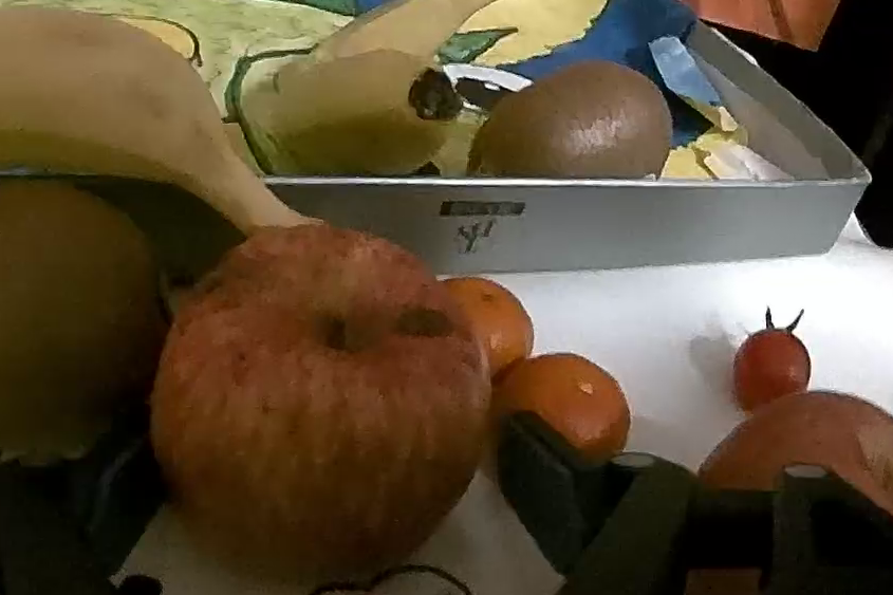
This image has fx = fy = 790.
Q: Would a 1 inch slot accommodate the apple located at (321, 424) widthwise?
A: No.
Q: The kiwi located at (592, 118) — depth?
A: Estimated at 8.2 inches.
Q: What's the range from the camera to the apple located at (321, 424)?
A: It's 4.6 inches away.
